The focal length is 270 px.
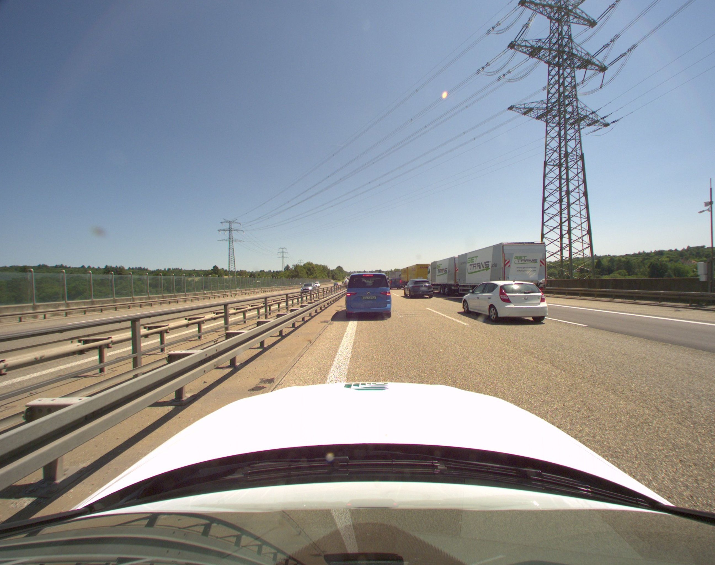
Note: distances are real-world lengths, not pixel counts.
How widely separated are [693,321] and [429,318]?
887cm

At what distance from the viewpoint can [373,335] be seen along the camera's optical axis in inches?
300

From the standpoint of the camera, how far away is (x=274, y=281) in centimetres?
7127

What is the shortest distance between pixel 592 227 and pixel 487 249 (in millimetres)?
51402

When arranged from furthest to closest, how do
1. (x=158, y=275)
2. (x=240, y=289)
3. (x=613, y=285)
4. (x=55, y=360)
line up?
(x=240, y=289), (x=158, y=275), (x=613, y=285), (x=55, y=360)

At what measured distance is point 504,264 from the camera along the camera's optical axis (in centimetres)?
1523

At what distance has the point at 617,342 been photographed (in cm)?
629

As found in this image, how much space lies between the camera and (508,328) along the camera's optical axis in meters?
8.29

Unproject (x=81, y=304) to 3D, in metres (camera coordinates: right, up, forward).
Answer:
(-23.45, -1.90, 22.34)

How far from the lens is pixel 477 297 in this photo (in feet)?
36.2

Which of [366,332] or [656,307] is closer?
[366,332]

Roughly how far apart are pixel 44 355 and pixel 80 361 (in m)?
2.99

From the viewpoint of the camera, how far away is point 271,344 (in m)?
6.15

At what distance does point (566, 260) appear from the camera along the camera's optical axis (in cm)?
5773

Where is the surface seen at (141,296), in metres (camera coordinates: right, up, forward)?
(-23.47, -1.66, 28.34)

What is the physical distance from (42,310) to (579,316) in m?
33.2

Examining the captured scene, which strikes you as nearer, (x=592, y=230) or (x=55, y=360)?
(x=55, y=360)

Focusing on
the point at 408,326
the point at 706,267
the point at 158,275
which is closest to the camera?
the point at 408,326

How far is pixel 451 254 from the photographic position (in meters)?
24.1

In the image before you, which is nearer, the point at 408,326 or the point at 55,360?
the point at 55,360

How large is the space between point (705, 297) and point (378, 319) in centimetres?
1523

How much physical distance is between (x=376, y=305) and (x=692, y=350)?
8.02 m

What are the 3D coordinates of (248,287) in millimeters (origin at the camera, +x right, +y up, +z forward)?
(-23401, -1223, 55173)
